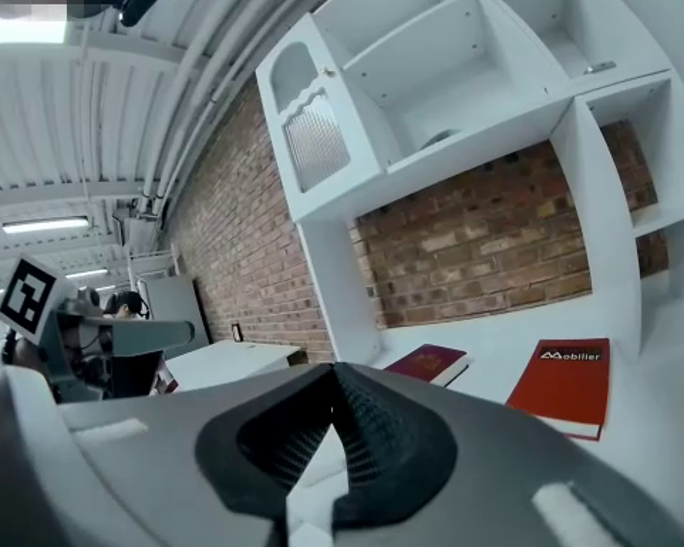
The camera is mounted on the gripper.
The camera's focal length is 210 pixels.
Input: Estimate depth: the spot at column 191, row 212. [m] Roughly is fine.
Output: Approx. 1.91 meters.
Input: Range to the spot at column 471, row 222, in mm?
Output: Approx. 598 millimeters.
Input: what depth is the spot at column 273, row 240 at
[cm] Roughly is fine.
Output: Approx. 116 centimeters.
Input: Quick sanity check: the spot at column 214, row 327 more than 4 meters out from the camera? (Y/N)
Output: N.
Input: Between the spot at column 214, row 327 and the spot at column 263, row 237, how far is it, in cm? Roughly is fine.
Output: Approx. 141 centimeters.
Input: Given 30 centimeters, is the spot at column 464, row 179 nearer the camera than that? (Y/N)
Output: N.
